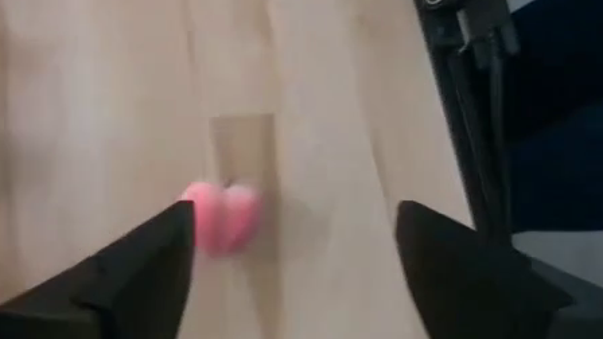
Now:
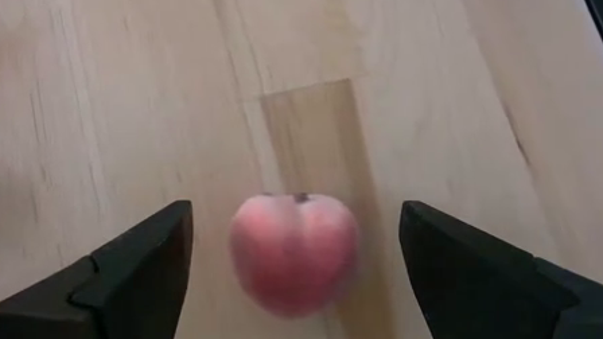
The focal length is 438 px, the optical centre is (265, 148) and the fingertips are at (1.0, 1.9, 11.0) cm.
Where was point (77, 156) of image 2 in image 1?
[82, 138]
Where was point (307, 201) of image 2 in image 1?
[232, 186]
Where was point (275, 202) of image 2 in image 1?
[211, 186]
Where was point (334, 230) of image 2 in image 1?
[246, 206]
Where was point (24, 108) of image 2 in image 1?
[50, 101]
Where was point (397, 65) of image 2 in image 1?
[306, 109]
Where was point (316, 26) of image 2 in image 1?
[255, 75]
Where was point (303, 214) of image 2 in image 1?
[228, 195]
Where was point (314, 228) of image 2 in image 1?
[234, 204]
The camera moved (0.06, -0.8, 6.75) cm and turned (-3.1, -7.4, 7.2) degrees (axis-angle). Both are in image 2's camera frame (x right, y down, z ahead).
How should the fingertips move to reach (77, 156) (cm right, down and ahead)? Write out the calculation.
In image 1: (82, 138)
Lens distortion: small
Corrected for the turn = (82, 138) rotated by (3.1, 7.4, -7.2) degrees = (144, 134)
Shift in x = 144 - 77 = 67 px
Pixels from centre = 144 - 265 = -121 px
Depth = (focal length · move right - pixels from centre · move ahead) / shift = (438 · 0.06 - (-121) · 6.75) / 67 = (26.28 - (-816.75)) / 67 = 843.03 / 67 = 12.6 cm
Right of the camera = (x - centre x) · depth / focal length = (77 - 265) · 12.6 / 438 = -5.4 cm
Down from the camera = (y - centre y) · depth / focal length = (156 - 148) · 12.6 / 438 = 0.2 cm
Offset = (right, down, depth) - fingertips = (-5.4, 0.2, 12.6) - (1.0, 1.9, 11.0) = (-6.4, -1.7, 1.6) cm
Between the fingers? no
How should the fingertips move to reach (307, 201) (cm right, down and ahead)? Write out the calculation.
In image 1: (232, 186)
Lens distortion: small
Corrected for the turn = (232, 186) rotated by (3.1, 7.4, -7.2) degrees = (292, 162)
Shift in y = 162 - 201 = -39 px
Pixels from centre = 162 - 148 = 14 px
Depth = (focal length · move down - pixels from centre · move ahead) / shift = (438 · (-0.8) - 14 · 6.75) / (-39) = (-350.4 - 94.5) / (-39) = -444.9 / (-39) = 11.4 cm
Right of the camera = (x - centre x) · depth / focal length = (307 - 265) · 11.4 / 438 = 1.1 cm
Down from the camera = (y - centre y) · depth / focal length = (201 - 148) · 11.4 / 438 = 1.4 cm
Offset = (right, down, depth) - fingertips = (1.1, 1.4, 11.4) - (1.0, 1.9, 11.0) = (0.1, -0.5, 0.4) cm
Between the fingers? maybe
